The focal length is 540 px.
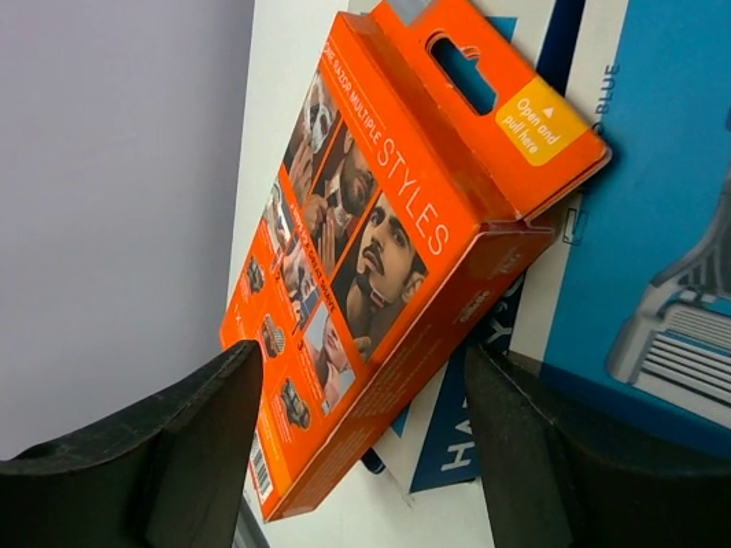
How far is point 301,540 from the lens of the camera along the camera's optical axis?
1.115 ft

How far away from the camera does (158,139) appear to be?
0.451 m

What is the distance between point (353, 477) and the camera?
0.926ft

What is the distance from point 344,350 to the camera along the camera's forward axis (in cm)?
16.4

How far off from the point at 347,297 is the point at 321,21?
0.728ft

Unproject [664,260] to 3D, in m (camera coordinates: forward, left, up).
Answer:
(0.107, -0.059, 0.003)

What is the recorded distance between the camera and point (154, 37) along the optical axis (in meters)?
0.429

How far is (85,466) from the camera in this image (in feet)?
0.208

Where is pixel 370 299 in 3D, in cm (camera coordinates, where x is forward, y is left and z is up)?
(15.1, -0.2, -0.7)

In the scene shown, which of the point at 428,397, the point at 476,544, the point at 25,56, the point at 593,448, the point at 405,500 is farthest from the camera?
the point at 25,56

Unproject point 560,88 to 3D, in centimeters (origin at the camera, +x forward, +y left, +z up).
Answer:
(13.1, -4.8, 4.5)

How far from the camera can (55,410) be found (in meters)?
0.468

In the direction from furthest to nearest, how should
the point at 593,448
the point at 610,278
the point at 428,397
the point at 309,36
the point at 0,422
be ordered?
1. the point at 0,422
2. the point at 309,36
3. the point at 428,397
4. the point at 610,278
5. the point at 593,448

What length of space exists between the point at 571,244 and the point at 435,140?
41 mm

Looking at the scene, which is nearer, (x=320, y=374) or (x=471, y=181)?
(x=471, y=181)

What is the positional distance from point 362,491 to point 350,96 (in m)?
0.198

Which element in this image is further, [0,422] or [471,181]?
[0,422]

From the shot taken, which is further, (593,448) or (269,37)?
(269,37)

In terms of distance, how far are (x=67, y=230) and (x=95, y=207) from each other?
0.093 ft

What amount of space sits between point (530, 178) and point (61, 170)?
16.24 inches

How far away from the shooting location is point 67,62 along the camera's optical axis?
405mm

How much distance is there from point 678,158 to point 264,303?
16.1cm

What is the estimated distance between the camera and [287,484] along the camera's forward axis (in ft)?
0.668
